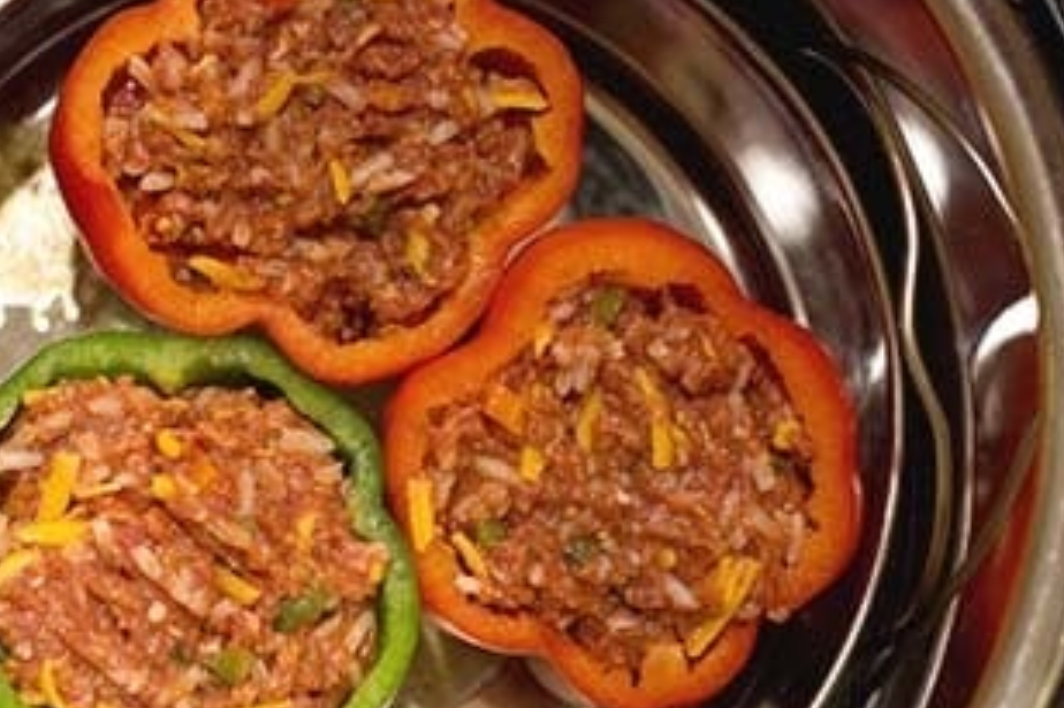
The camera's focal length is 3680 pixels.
[request] how far between the orange bell pepper half @ 485,385 and the stuffed bell pepper @ 160,578
[reply] 65 mm.
[request] For this image, determine the depth of the orange bell pepper half @ 485,385.
[reply] 617 mm.
[request] Tell me how far into the scene the stuffed bell pepper @ 160,578 sits, measured from the camera.
[reply] 599 mm.
[request] Between the surface at 962,18 and the surface at 188,150, how far is it?
[reply] 129 mm.
[request] What is the distance between the camera and the surface at 796,12?
[reply] 647 mm.
[request] What's the distance from my viewpoint to the surface at 271,160?
[reply] 616 mm.
[request] Distance of the surface at 962,18 from camera < 200 mm? Write 1 for yes and 0 for no.
[reply] 0
